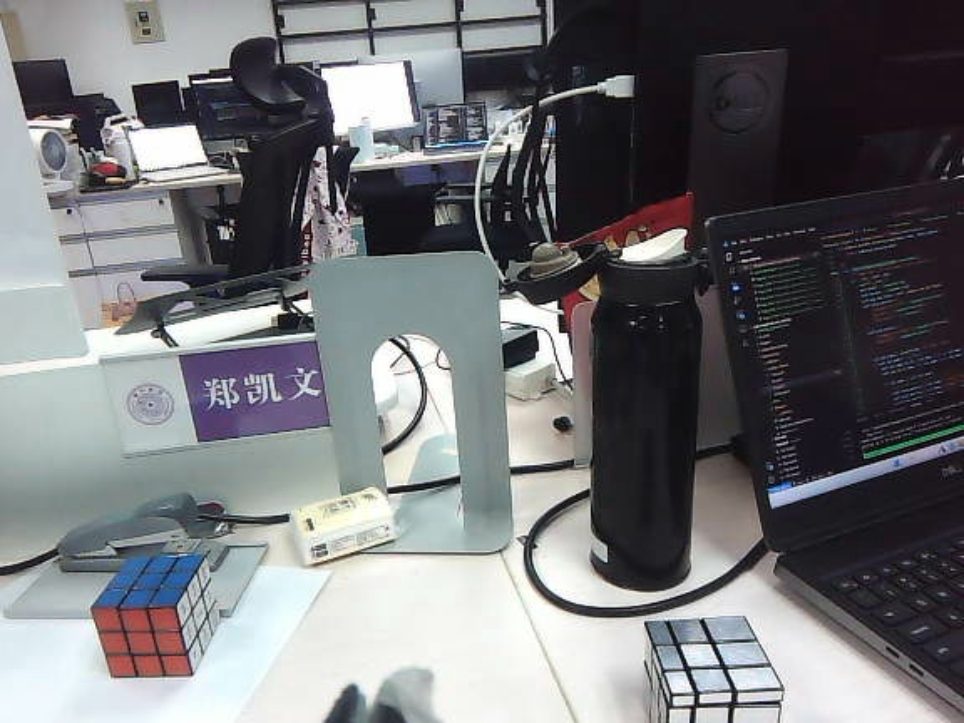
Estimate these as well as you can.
Q1. Give me the width of the cube @ <154, 615>, please.
A1. I'd estimate 3.3 inches.

Q2. Estimate, in the real 3D scene, the distance from the grey metal bookend @ <440, 297> to the cube @ <154, 615>.
A2. Roughly 12.0 inches in a straight line.

Q3. Between the cube @ <154, 615> and the grey metal bookend @ <440, 297>, which is at greater depth?
A3. Probably the grey metal bookend.

